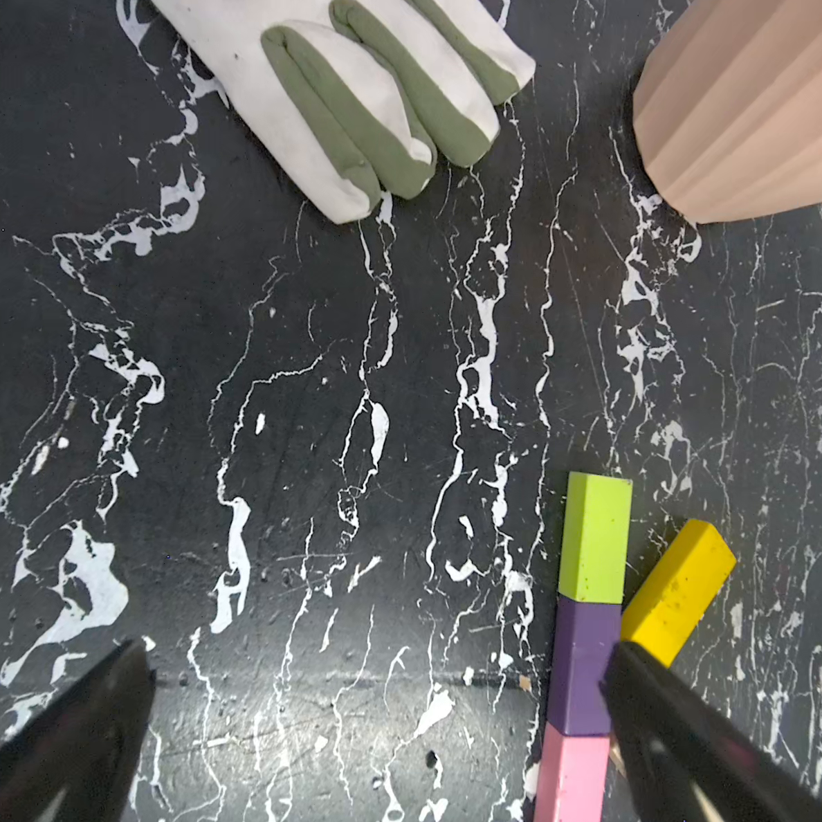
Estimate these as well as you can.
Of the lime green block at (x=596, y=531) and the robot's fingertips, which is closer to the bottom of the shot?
The robot's fingertips are closer to the bottom edge than the lime green block at (x=596, y=531).
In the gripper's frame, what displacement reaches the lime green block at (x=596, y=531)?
The hand-frame displacement from the fingertips to the lime green block at (x=596, y=531) is 107 mm to the right, 73 mm down and 122 mm forward.
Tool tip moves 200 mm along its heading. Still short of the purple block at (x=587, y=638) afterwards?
no
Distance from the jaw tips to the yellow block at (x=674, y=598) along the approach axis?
About 119 mm, forward only.
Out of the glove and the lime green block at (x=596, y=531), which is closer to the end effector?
It's the lime green block that's closer.
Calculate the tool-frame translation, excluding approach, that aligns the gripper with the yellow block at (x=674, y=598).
To center the yellow block at (x=674, y=598) on the tool axis, the gripper moves 157 mm to the right and 113 mm down.
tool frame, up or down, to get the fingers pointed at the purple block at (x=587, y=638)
In the end effector's frame, pointing straight at the purple block at (x=587, y=638) requires the gripper to move down.
